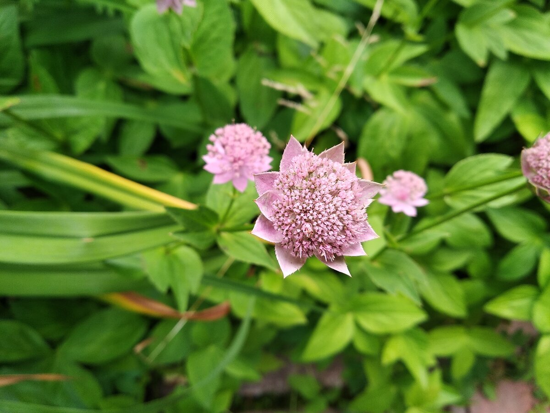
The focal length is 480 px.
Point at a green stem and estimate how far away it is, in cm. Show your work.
Location: (461, 211)
Edge pixels: (397, 239), (525, 184)
Apparent span = sqrt((525 - 397)**2 + (239 - 184)**2) = 139 px
Actual span ~ 4.5 cm
Depth = focal length * actual span / apparent span = 480 * 4.5 / 139 = 15.5 cm
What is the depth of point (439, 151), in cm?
22.0
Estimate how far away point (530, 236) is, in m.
0.210
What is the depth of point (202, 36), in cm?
18.7
